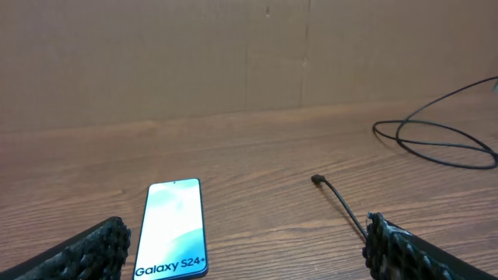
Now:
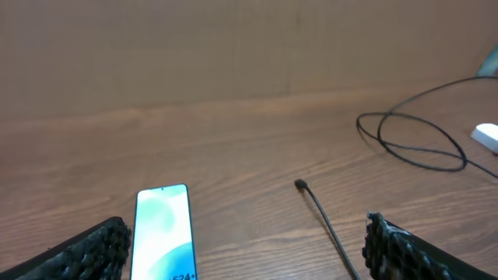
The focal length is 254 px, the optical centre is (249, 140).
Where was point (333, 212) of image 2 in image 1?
[355, 205]
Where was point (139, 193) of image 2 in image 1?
[151, 186]
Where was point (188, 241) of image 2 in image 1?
[199, 228]
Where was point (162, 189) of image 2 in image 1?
[174, 182]
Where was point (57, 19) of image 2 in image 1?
[89, 34]
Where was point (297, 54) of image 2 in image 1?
[308, 67]
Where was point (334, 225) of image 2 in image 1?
[357, 216]
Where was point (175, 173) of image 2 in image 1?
[188, 170]
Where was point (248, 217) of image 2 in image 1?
[263, 208]
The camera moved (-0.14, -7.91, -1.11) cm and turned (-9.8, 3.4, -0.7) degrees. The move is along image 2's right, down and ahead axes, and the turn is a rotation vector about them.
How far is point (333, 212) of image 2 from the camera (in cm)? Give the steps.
In image 1: (355, 205)
Lens distortion: small
Corrected for the turn = (355, 205) rotated by (9.8, -3.4, 0.7) degrees = (335, 160)
Disparity in y = 160 - 212 = -52 px
Pixels from centre = 160 - 140 = 20 px
Depth = (focal length · move down - pixels from centre · move ahead) / disparity = (254 · (-7.91) - 20 · (-1.11)) / (-52) = (-2009.14 - (-22.2)) / (-52) = -1986.94 / (-52) = 38.2 cm
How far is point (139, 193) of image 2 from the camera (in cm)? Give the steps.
In image 1: (151, 186)
Lens distortion: small
Corrected for the turn = (151, 186) rotated by (9.8, -3.4, 0.7) degrees = (135, 141)
Disparity in y = 141 - 193 = -52 px
Pixels from centre = 141 - 140 = 1 px
Depth = (focal length · move down - pixels from centre · move ahead) / disparity = (254 · (-7.91) - 1 · (-1.11)) / (-52) = (-2009.14 - (-1.11)) / (-52) = -2008.03 / (-52) = 38.6 cm
